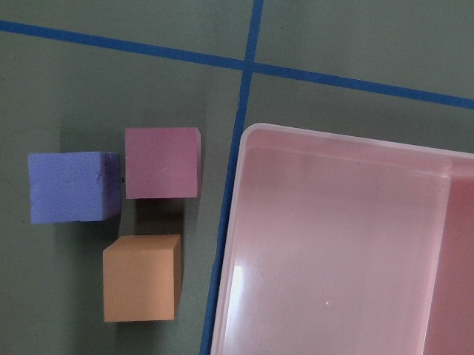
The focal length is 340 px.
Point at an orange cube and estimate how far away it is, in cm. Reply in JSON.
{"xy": [142, 264], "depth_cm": 28.7}
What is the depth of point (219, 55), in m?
0.346
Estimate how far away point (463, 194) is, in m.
0.350
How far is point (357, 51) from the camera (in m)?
0.354
